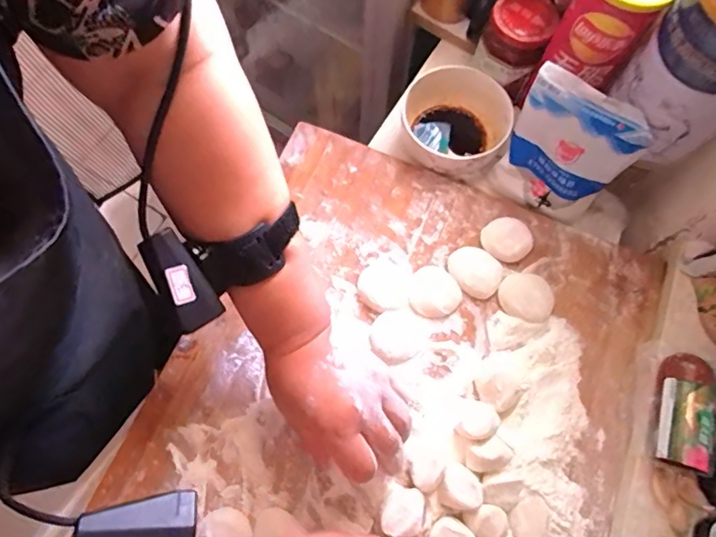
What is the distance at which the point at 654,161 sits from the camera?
450 millimetres

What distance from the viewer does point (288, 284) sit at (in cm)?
36.6

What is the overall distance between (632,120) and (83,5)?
0.397 metres

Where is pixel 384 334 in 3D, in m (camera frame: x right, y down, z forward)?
(0.024, 0.062, 0.475)

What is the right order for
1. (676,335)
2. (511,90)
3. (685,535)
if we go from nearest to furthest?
(685,535) → (676,335) → (511,90)

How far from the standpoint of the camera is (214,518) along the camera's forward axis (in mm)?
409

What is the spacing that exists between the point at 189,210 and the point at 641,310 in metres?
0.418

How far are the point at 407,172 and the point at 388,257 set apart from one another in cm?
9.6

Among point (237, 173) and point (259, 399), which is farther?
point (259, 399)

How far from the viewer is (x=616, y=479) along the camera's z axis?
0.447 meters

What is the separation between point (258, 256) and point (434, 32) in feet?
1.396

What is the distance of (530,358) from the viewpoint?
47.2 cm

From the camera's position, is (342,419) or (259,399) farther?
(259,399)

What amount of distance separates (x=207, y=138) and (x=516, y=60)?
1.112ft

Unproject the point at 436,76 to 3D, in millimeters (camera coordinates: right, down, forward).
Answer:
(82, -199, 528)

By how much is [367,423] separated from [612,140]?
31.2 centimetres

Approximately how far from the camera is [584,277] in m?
0.492

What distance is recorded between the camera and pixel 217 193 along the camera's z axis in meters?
0.326

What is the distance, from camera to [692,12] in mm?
347

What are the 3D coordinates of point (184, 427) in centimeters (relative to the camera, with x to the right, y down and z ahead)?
(-15.1, 13.8, 44.1)

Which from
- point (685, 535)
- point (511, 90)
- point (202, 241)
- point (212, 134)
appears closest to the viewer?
point (212, 134)

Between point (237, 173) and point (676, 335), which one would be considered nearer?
point (237, 173)

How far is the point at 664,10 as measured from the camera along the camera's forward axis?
377 mm
